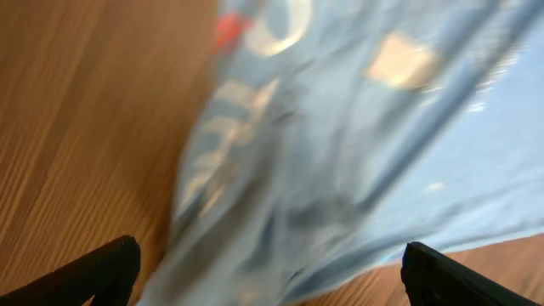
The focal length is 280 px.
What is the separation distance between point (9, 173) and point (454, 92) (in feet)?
1.062

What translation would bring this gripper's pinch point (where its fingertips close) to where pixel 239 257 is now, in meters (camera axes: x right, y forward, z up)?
(-0.025, 0.117, -0.046)

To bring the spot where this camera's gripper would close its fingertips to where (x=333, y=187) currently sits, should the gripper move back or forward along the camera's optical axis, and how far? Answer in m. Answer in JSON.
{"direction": "forward", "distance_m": 0.111}

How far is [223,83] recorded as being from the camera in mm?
190

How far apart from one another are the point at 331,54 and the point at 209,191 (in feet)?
0.426

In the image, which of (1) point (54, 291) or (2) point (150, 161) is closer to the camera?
(1) point (54, 291)

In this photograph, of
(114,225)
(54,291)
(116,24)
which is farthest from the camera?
(114,225)

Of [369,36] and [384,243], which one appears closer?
[369,36]

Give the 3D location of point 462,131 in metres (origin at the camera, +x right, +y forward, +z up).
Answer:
(0.140, 0.202, 0.016)

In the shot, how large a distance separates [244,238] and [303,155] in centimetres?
7.7

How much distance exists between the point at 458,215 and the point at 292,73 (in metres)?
0.169

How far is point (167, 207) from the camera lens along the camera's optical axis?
204mm

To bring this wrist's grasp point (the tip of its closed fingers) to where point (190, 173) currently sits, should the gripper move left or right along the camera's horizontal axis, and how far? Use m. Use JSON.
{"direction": "left", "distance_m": 0.059}

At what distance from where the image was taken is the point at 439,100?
0.198 m

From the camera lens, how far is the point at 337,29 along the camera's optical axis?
0.187 metres

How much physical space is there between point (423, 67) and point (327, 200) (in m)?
0.117

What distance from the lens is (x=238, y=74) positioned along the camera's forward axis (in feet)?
0.621

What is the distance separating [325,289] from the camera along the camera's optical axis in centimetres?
22.0

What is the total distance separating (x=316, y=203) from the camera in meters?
0.207

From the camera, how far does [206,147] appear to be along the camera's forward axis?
0.197 meters

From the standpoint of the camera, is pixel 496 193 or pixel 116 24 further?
pixel 496 193

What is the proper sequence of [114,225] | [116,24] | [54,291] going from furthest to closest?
1. [114,225]
2. [116,24]
3. [54,291]

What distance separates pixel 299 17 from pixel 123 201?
181 mm

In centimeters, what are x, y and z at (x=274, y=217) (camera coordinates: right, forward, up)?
(0.1, 20.8, -4.8)

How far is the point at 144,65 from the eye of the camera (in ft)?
0.610

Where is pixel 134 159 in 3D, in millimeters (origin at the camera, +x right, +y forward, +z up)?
(-99, 196, -4)

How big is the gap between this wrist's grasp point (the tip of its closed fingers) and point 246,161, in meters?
0.110
